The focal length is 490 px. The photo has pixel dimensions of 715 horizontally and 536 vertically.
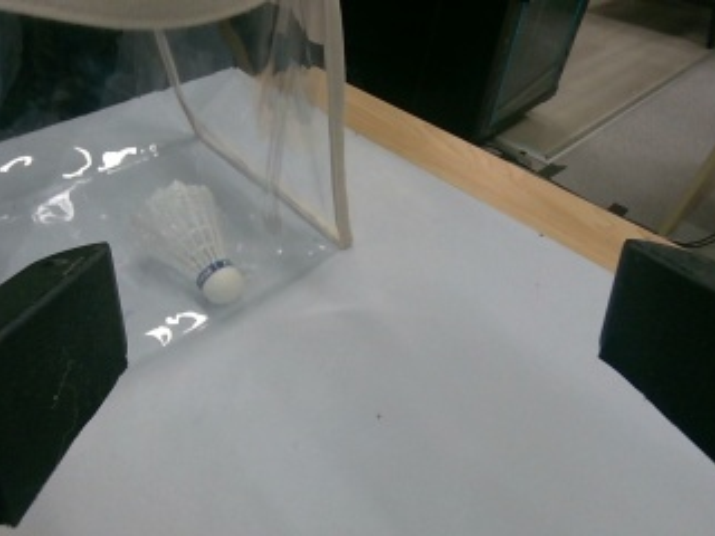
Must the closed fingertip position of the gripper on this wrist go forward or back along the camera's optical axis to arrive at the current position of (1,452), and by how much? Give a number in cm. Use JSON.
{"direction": "back", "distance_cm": 5.7}

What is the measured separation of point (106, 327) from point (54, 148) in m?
0.43

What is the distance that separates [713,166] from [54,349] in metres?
1.65

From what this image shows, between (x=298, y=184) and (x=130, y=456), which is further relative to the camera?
(x=298, y=184)

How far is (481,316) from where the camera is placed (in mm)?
323

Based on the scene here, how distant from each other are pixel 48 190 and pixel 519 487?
0.40 m

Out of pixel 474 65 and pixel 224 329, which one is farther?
pixel 474 65

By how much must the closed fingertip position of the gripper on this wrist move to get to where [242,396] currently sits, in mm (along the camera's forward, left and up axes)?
(157, 67, -66)

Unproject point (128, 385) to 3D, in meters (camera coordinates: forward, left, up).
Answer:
(0.268, 0.130, -0.067)

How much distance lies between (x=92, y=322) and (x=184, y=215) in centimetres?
27.9

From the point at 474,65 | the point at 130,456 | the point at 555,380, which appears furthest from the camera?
the point at 474,65

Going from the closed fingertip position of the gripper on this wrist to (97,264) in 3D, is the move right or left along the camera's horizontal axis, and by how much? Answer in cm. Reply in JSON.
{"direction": "left", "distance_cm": 4.4}

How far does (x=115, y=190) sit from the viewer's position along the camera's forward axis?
38.8 centimetres

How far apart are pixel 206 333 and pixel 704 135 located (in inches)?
94.05

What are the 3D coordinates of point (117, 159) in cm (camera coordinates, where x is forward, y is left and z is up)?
(41.5, 21.2, 9.6)

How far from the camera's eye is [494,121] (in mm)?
1789

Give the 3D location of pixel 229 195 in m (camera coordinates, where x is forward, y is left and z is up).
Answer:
(0.392, 0.106, 0.060)

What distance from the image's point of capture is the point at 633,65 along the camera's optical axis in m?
2.51

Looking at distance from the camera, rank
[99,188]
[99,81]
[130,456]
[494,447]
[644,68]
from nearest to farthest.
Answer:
[130,456], [494,447], [99,188], [99,81], [644,68]

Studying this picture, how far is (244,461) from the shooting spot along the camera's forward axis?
0.24 metres

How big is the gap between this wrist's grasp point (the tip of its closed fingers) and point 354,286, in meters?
0.22

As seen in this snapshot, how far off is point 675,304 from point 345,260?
0.28 m

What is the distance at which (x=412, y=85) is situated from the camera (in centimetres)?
168.8

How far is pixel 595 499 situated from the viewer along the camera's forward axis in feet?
0.81

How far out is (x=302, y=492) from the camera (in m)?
0.24

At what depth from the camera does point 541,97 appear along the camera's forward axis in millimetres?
2042

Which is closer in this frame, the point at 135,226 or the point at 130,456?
the point at 130,456
